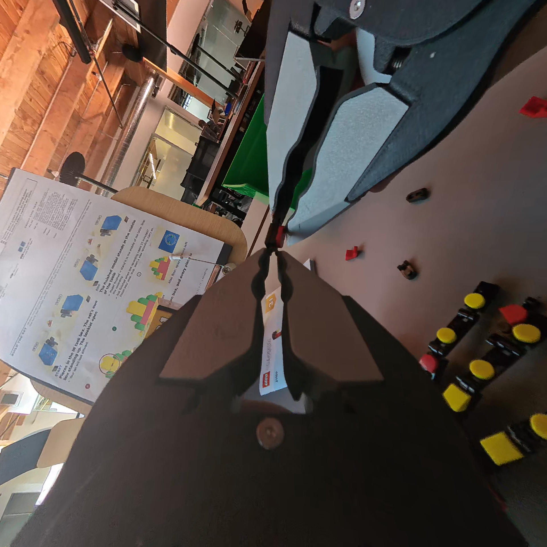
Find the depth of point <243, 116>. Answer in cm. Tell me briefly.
The depth of point <243, 116> is 172.7 cm.

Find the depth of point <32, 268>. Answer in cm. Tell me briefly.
The depth of point <32, 268> is 36.8 cm.

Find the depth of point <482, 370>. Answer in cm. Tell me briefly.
The depth of point <482, 370> is 10.2 cm.

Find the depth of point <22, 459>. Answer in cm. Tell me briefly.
The depth of point <22, 459> is 141.1 cm.

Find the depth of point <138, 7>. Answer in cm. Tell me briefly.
The depth of point <138, 7> is 157.5 cm.

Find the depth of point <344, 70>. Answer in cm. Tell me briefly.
The depth of point <344, 70> is 10.8 cm.

